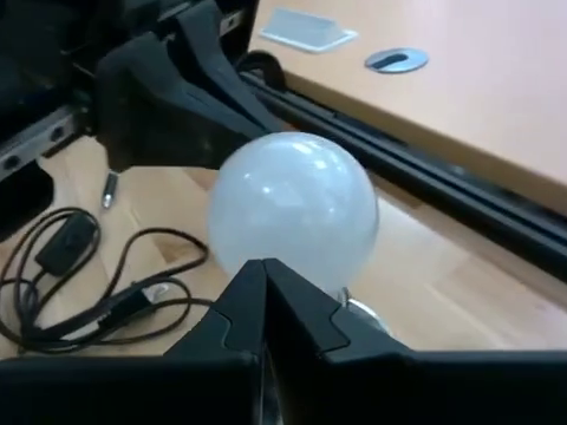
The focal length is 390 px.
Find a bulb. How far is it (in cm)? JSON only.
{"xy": [292, 214], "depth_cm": 12.4}
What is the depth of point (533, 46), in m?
0.45
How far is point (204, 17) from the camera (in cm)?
16.4
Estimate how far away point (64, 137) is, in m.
0.15
